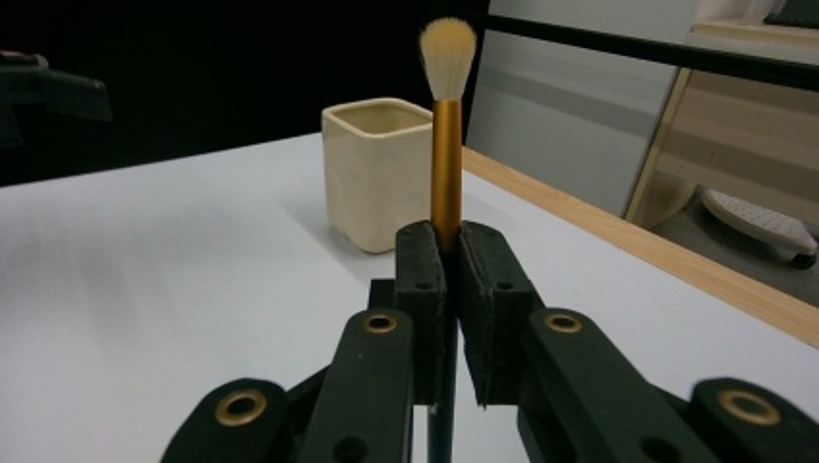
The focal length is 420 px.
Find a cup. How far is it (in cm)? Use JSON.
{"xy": [362, 168], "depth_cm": 30.6}
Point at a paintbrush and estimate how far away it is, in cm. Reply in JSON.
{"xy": [447, 35], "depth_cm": 8.0}
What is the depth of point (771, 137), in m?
1.087
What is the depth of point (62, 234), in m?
0.352
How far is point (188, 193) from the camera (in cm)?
42.6
